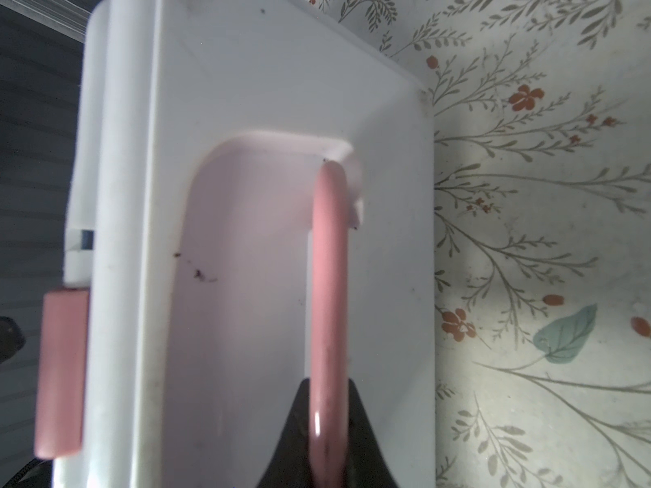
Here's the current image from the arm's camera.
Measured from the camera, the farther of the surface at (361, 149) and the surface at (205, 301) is the surface at (361, 149).
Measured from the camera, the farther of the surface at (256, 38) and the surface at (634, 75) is the surface at (634, 75).
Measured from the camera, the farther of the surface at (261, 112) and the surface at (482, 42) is the surface at (482, 42).
